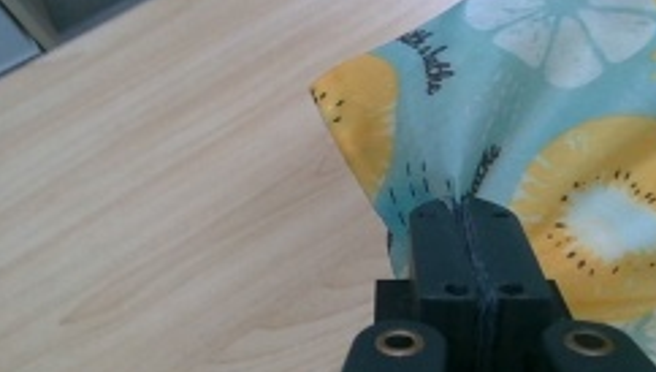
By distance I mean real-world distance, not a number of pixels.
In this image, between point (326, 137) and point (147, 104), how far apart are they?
0.350 ft

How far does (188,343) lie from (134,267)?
49 millimetres

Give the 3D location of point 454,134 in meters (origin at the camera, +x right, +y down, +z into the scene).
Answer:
(0.031, -0.012, 0.140)

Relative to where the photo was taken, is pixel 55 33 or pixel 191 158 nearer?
pixel 191 158

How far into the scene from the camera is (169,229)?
0.904ft

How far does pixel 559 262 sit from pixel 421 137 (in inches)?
2.07

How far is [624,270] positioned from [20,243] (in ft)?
0.875

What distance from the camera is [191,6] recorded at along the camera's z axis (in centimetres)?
36.8

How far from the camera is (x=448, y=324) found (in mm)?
79

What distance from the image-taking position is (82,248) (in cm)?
28.2

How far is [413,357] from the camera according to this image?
68 mm

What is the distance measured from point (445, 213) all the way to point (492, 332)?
0.040 metres

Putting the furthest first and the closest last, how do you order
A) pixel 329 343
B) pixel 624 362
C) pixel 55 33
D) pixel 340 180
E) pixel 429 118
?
pixel 55 33, pixel 340 180, pixel 329 343, pixel 429 118, pixel 624 362

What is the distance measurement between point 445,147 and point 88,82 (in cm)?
27.1

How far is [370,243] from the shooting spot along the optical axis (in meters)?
0.243

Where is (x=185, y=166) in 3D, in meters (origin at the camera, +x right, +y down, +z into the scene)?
(-0.067, -0.009, 0.295)

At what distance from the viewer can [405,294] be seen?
9.3 cm

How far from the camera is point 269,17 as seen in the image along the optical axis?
343 mm

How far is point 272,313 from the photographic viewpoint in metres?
0.237

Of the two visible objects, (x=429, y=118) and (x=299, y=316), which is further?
(x=299, y=316)

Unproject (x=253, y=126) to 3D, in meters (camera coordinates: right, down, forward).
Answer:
(-0.035, -0.029, 0.298)

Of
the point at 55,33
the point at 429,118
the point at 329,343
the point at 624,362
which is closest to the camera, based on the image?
the point at 624,362

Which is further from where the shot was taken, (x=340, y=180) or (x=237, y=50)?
(x=237, y=50)
